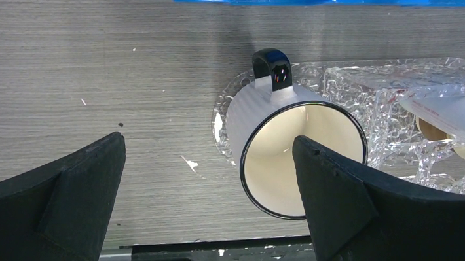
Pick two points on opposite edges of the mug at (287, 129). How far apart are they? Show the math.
True size ≈ 7.5 cm
Edge pixels: (240, 177), (321, 96)
Size in the image = √((321 − 240)² + (177 − 96)²) = 115 px
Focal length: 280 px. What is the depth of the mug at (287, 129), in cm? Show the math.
Depth = focal length × true size ÷ size in the image = 280 × 7.5 ÷ 115 = 18.3 cm
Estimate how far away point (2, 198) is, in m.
0.064
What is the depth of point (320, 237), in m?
0.110
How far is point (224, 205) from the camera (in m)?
0.312
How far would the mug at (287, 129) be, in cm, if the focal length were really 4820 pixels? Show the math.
Depth = focal length × true size ÷ size in the image = 4820 × 7.5 ÷ 115 = 314.3 cm
